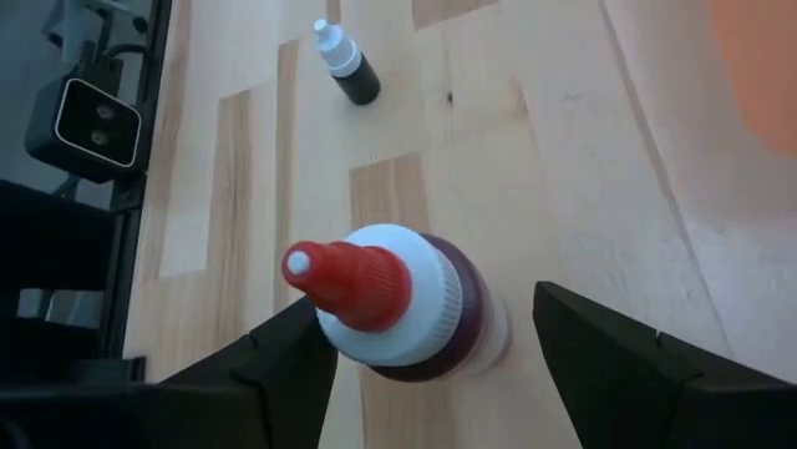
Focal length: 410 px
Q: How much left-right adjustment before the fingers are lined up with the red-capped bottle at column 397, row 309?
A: 11 mm to the left.
